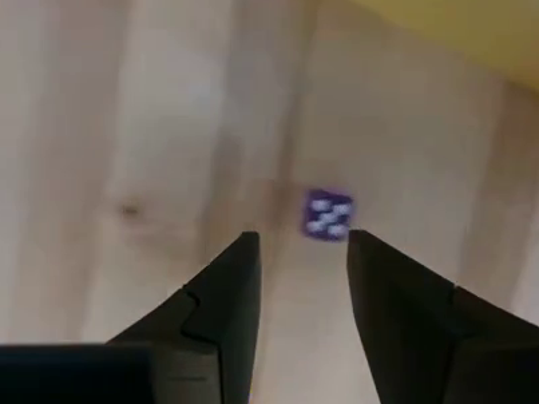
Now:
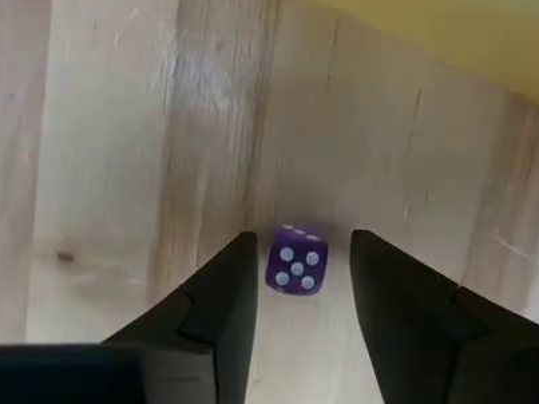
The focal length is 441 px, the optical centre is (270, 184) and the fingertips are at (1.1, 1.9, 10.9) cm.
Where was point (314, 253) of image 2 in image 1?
[342, 206]
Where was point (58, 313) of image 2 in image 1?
[122, 259]
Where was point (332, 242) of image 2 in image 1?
[356, 199]
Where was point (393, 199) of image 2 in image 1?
[406, 172]
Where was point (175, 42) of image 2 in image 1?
[230, 38]
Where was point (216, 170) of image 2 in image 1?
[259, 144]
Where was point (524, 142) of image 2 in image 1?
[520, 124]
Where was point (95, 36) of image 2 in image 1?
[166, 31]
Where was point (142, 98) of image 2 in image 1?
[200, 84]
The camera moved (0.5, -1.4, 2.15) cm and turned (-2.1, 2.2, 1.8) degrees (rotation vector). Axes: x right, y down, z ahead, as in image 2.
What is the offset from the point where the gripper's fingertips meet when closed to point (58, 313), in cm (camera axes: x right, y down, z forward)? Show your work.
Same point in image 1: (122, 259)
Lens distortion: small
Without the rotation = (122, 259) rotated by (2.1, -2.2, -1.8) degrees = (106, 248)
Shift in y = 248 - 313 = -65 px
Pixels from centre = 248 - 184 = 64 px
Depth = (focal length × move down - pixels from centre × move ahead) / shift = (441 × (-1.4) - 64 × 2.15) / (-65) = (-617.4 - 137.6) / (-65) = -755 / (-65) = 11.6 cm
Right of the camera = (x - centre x) × depth / focal length = (58 - 270) × 11.6 / 441 = -5.6 cm
Down from the camera = (y - centre y) × depth / focal length = (313 - 184) × 11.6 / 441 = 3.4 cm
Offset = (right, down, depth) - fingertips = (-5.6, 3.4, 11.6) - (1.1, 1.9, 10.9) = (-6.7, 1.5, 0.7) cm
Between the fingers? no
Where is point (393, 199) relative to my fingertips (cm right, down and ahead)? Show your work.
Same point in image 1: (406, 172)
Lens distortion: small
Without the rotation = (406, 172) rotated by (2.1, -2.2, -1.8) degrees = (387, 152)
Shift in y = 152 - 199 = -47 px
Pixels from centre = 152 - 184 = -32 px
Depth = (focal length × move down - pixels from centre × move ahead) / shift = (441 × (-1.4) - (-32) × 2.15) / (-47) = (-617.4 - (-68.8)) / (-47) = -548.6 / (-47) = 11.7 cm
Right of the camera = (x - centre x) × depth / focal length = (393 - 270) × 11.7 / 441 = 3.3 cm
Down from the camera = (y - centre y) × depth / focal length = (199 - 184) × 11.7 / 441 = 0.4 cm
Offset = (right, down, depth) - fingertips = (3.3, 0.4, 11.7) - (1.1, 1.9, 10.9) = (2.2, -1.5, 0.8) cm
Between the fingers? maybe
